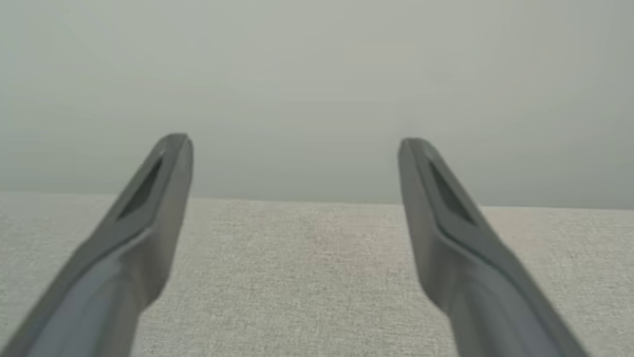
1. For this image, is the camera closer to the spot at pixel (455, 257) or not, when compared with the spot at pixel (623, 48)?
Yes.
2. distance from camera to the spot at pixel (603, 290)? Measure in cm.
36.1
3. Need the closer of the spot at pixel (362, 15) and the spot at pixel (427, 266) to the camera.
spot at pixel (427, 266)
